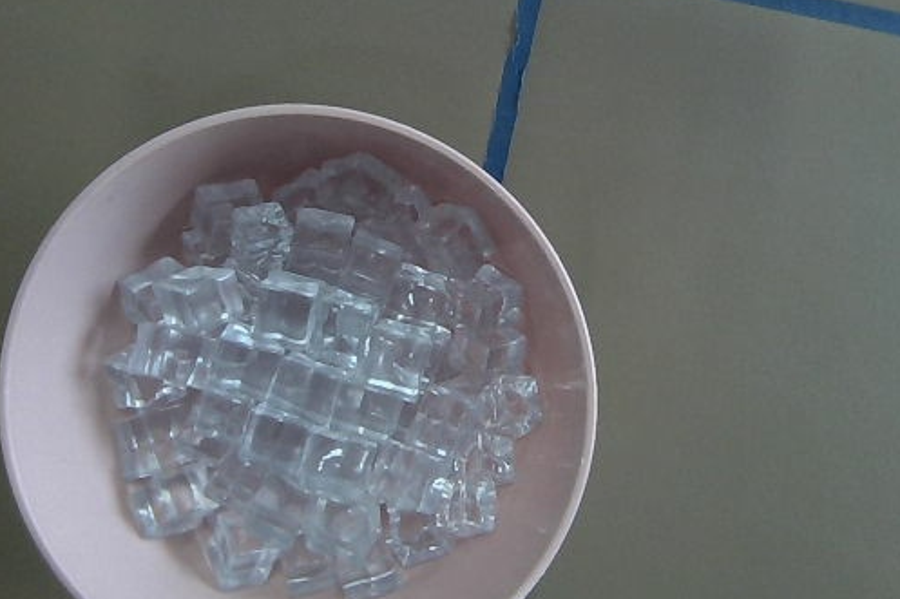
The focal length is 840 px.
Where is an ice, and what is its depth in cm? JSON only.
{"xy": [169, 503], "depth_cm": 32.8}
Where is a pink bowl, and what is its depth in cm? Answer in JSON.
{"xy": [149, 590], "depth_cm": 30.8}
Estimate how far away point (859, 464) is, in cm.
37.8
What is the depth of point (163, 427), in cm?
33.0
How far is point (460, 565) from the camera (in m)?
0.323
